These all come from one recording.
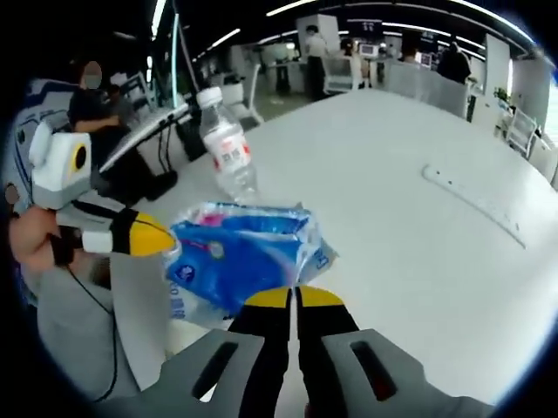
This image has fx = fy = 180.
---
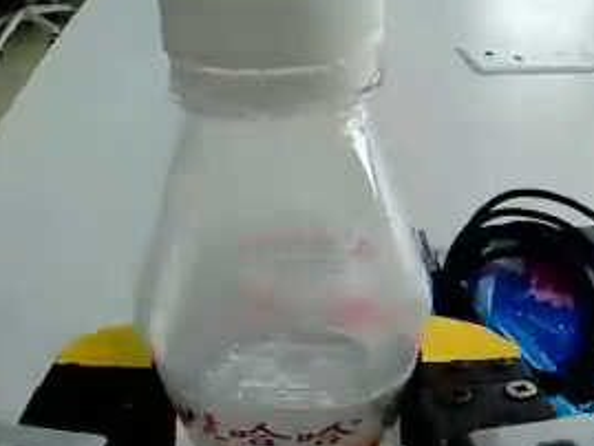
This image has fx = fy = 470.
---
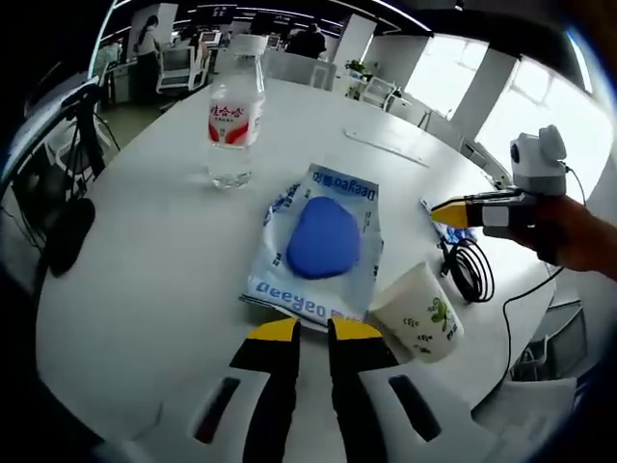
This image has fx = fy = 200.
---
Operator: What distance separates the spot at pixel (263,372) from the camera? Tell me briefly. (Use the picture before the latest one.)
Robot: About 2.9 inches.
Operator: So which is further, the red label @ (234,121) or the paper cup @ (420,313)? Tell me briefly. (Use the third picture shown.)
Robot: The red label, I'd say.
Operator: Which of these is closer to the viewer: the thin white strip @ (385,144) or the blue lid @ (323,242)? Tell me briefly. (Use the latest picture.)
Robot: The blue lid, by the look of it.
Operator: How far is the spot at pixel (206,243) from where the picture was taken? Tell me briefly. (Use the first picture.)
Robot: 6.4 inches from the camera.
